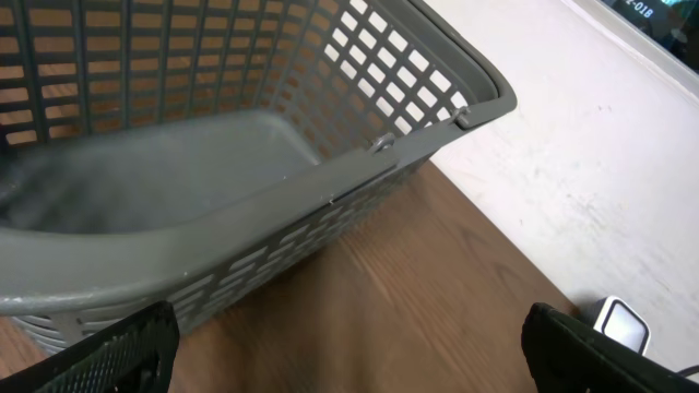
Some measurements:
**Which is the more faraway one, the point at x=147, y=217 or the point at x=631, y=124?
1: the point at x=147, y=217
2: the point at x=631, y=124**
2

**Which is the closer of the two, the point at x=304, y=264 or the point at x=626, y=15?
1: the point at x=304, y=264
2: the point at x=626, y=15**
1

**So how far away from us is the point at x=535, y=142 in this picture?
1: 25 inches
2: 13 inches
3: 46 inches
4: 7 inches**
1

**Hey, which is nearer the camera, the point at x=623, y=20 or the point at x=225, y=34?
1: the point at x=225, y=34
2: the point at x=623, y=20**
1

